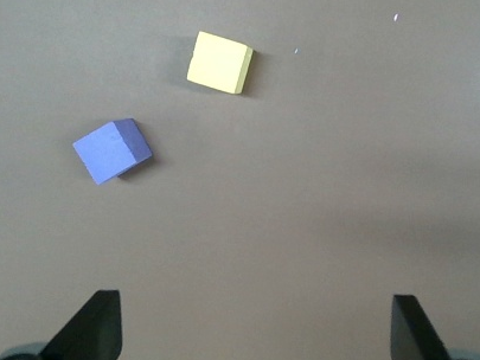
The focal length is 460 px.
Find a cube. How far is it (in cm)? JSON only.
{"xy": [114, 148], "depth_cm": 55.8}
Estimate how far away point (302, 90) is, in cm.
60.0
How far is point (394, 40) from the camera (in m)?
0.59
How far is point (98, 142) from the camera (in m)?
0.56
